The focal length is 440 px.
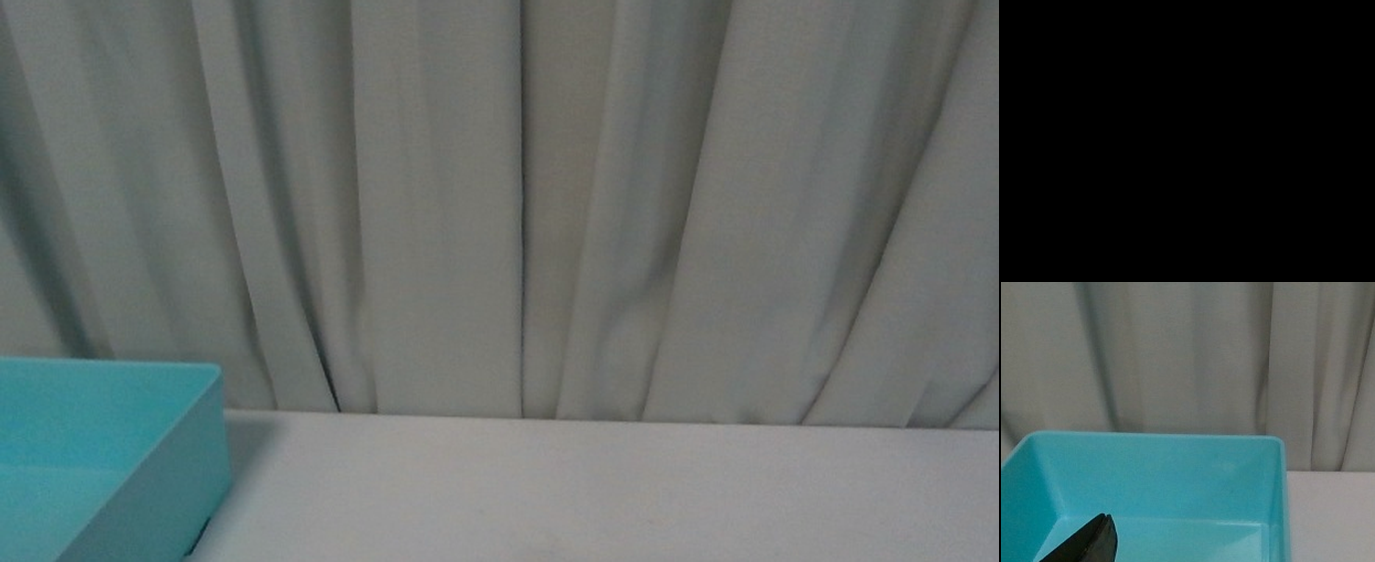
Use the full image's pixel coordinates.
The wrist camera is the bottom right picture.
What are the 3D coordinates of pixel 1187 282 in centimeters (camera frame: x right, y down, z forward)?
(0.0, -12.6, 40.2)

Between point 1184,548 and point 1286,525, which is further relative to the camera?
point 1184,548

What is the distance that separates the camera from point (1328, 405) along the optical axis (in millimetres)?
462

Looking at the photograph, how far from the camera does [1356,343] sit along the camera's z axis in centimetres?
42.7

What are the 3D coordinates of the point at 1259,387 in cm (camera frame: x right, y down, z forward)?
(7.7, -3.7, 46.7)

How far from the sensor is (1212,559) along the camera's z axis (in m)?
0.418

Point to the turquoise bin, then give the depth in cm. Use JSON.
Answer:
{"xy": [1282, 518], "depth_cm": 30.7}

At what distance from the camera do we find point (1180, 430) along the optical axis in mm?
501

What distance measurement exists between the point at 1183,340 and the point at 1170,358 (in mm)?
24

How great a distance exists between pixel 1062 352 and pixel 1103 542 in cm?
38.9

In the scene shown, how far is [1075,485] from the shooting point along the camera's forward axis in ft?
1.519

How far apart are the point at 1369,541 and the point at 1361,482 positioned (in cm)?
9.6

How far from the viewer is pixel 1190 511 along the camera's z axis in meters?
0.459

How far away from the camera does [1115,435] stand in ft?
1.395

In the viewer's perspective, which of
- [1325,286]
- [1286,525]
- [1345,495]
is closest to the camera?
[1286,525]

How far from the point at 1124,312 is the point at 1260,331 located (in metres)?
0.136

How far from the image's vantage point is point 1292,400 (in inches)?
17.90
